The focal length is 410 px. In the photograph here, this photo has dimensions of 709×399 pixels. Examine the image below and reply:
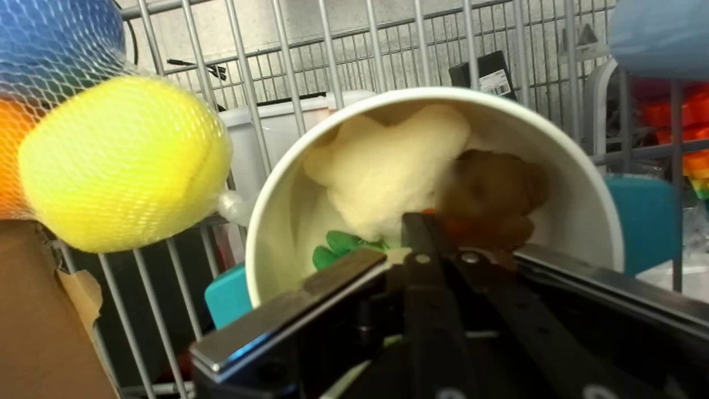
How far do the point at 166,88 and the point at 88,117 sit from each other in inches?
1.15

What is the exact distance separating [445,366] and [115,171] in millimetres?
132

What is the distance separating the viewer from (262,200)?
136mm

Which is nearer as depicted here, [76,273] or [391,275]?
[391,275]

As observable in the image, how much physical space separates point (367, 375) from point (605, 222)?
0.293ft

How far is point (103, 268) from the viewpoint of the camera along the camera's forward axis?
220 mm

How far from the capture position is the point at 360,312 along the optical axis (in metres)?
0.116

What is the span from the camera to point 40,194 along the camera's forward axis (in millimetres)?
152

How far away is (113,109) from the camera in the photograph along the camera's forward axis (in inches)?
5.93

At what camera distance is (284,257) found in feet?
0.550

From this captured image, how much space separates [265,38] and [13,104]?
0.775 meters

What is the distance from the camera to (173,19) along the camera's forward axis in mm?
864

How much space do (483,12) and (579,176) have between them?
2.391ft

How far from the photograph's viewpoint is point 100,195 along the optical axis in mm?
150

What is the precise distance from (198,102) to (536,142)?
127 mm

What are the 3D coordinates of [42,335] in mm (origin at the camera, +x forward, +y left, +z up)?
(211, 160, -70)

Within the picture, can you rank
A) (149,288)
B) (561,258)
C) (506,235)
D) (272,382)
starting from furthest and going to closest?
(149,288) → (506,235) → (561,258) → (272,382)

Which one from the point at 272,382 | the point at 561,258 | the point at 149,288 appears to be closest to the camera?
the point at 272,382

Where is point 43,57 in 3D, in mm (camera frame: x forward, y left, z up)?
(147, 111, 50)

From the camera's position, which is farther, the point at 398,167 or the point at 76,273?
the point at 76,273

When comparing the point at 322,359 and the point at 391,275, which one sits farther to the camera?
the point at 391,275

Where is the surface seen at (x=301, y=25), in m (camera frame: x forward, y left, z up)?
(0.854, 0.110, 0.361)

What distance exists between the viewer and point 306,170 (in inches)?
6.24
